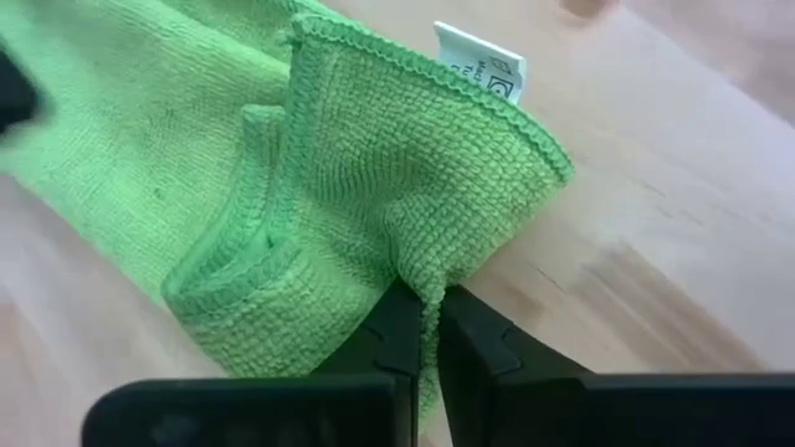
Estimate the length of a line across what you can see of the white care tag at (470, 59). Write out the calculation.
Physical span ≈ 2.3 cm
Opposite edges: (438, 46), (524, 83)
Apparent span = √((524 − 438)² + (83 − 46)²) = 94 px
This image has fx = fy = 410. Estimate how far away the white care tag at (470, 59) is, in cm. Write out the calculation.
Distance from the camera = focal length × physical span ÷ apparent span = 410 × 2.3 ÷ 94 = 10.0 cm
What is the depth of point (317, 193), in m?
0.11
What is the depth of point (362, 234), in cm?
10.7
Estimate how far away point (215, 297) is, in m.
0.11
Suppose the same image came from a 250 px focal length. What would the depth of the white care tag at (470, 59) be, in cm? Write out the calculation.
Distance from the camera = focal length × physical span ÷ apparent span = 250 × 2.3 ÷ 94 = 6.1 cm
